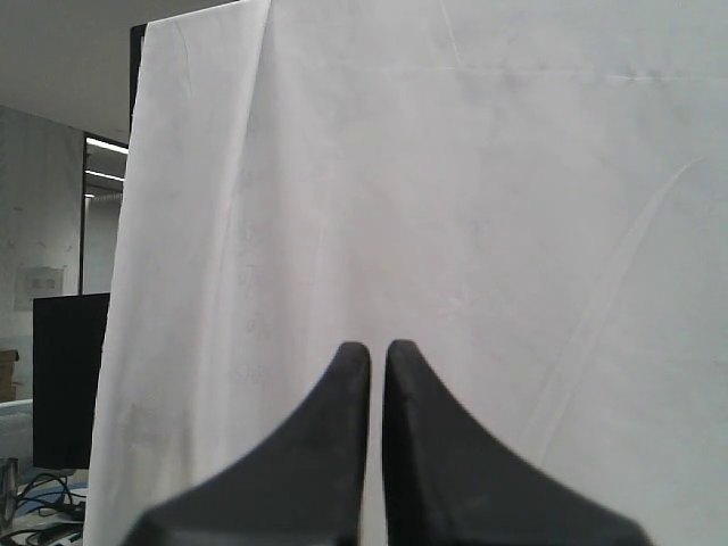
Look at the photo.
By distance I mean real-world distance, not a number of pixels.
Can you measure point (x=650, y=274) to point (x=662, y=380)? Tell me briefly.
~12.5 cm
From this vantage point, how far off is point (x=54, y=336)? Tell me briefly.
Approximately 134.7 cm.
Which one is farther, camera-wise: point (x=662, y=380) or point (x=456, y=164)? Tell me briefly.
Probably point (x=456, y=164).
